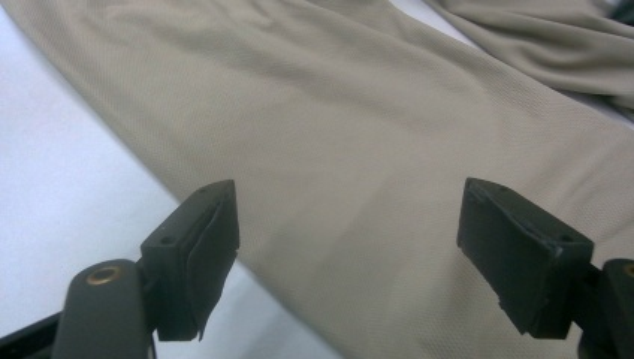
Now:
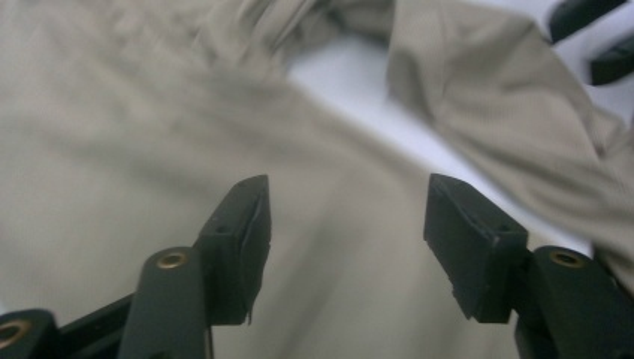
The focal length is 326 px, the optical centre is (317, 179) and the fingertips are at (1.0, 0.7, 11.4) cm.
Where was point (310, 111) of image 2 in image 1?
[397, 20]
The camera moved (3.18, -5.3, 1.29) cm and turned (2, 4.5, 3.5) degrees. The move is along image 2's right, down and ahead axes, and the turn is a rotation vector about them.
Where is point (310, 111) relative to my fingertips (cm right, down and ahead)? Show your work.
Match in image 1: (397, 20)
Lens distortion: small
Without the rotation = (397, 20) rotated by (-2, -4.5, -3.5) degrees = (360, 32)
Shift in y = 32 - 111 = -79 px
Pixels from centre = 32 - 179 = -147 px
Depth = (focal length * move down - pixels from centre * move ahead) / shift = (326 * (-5.3) - (-147) * 1.29) / (-79) = (-1727.8 - (-189.63)) / (-79) = -1538.17 / (-79) = 19.5 cm
Right of the camera = (x - centre x) * depth / focal length = (310 - 317) * 19.5 / 326 = -0.4 cm
Down from the camera = (y - centre y) * depth / focal length = (111 - 179) * 19.5 / 326 = -4.1 cm
Offset = (right, down, depth) - fingertips = (-0.4, -4.1, 19.5) - (1.0, 0.7, 11.4) = (-1.4, -4.8, 8.1) cm
If I closed now, would that point be between the fingertips? no
